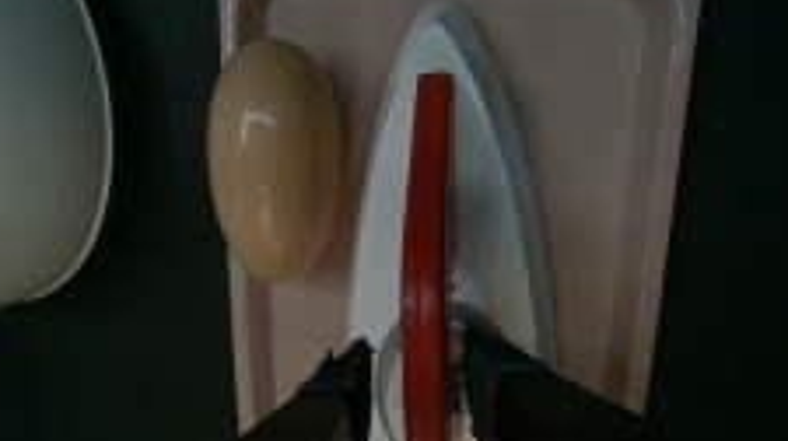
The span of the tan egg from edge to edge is 0.042 m.
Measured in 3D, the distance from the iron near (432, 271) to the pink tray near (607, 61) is 0.093 m.
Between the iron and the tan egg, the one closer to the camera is the iron.
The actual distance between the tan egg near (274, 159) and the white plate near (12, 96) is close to 0.087 m.
